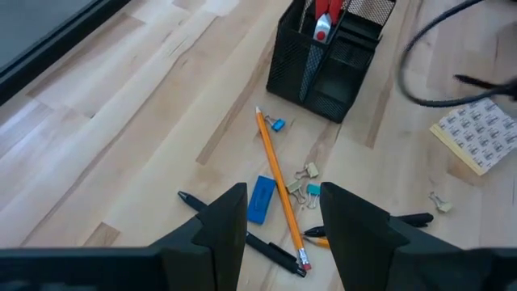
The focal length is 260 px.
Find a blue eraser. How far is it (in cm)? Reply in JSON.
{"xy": [262, 199], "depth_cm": 27.0}
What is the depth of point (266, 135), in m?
0.305
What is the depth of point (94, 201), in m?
0.260
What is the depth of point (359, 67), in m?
0.366
